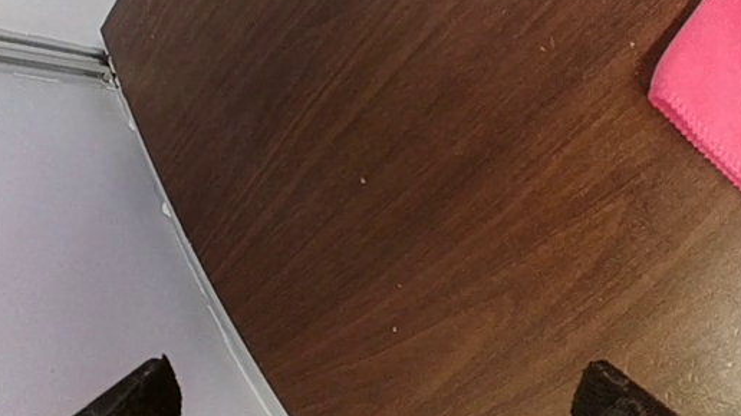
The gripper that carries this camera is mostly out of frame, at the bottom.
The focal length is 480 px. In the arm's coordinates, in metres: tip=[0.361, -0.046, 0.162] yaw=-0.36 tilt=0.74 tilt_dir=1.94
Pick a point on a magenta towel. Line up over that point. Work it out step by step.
Magenta towel: pixel (737, 75)
Where the gripper would land: (536, 283)
Gap right in the image ≈ 0.101 m
Gap up in the image ≈ 0.092 m
Image right, in the arm's axes = (cos(yaw), sin(yaw)) = (cos(-0.36), sin(-0.36)) = (0.936, -0.352)
Image up, in the arm's axes = (-sin(yaw), cos(yaw)) = (0.352, 0.936)
Move = gap right × image right + gap up × image up = 0.101 × (0.936, -0.352) + 0.092 × (0.352, 0.936) = (0.127, 0.051) m
New position = tip + move = (0.361, -0.046) + (0.127, 0.051) = (0.488, 0.005) m
Distance to move = √(0.127² + 0.051²) = 0.137 m
Lined up before the move (within 0.02 m)? 0.137 ≥ 0.02, so no
